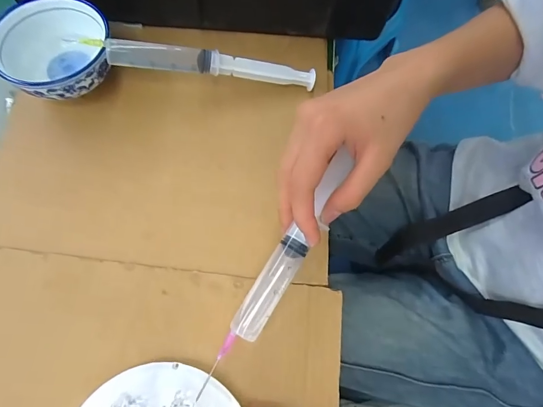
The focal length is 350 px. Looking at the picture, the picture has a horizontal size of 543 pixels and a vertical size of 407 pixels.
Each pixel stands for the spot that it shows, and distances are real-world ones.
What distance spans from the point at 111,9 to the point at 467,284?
1.552 feet

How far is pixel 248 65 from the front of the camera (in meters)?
0.33

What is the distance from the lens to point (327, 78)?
36.7 centimetres

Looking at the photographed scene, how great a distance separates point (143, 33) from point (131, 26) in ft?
0.04

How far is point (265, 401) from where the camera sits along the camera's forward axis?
25.7 centimetres

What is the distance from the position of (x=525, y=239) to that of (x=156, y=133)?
1.212ft

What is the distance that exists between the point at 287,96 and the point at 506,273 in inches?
11.11

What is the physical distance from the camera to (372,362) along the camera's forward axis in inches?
14.68

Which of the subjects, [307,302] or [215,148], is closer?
[307,302]

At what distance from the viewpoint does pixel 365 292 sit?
0.41 metres

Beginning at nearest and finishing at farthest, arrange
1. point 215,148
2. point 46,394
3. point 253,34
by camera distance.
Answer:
point 46,394 → point 215,148 → point 253,34

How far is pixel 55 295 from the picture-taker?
0.899 ft

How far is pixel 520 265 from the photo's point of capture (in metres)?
0.35

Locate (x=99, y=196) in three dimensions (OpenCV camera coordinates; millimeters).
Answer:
(-154, -7, 312)

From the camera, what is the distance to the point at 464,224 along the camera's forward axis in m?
0.41

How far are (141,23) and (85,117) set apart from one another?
127mm

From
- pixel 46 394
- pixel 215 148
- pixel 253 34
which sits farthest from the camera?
pixel 253 34

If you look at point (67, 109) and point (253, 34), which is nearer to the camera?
point (67, 109)

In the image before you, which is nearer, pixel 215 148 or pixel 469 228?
pixel 215 148

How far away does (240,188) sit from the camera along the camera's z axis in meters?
0.32

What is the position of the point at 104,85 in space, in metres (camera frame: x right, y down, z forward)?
(-0.162, -0.115, 0.336)

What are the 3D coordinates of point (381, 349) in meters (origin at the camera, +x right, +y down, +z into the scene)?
(0.113, 0.150, 0.371)
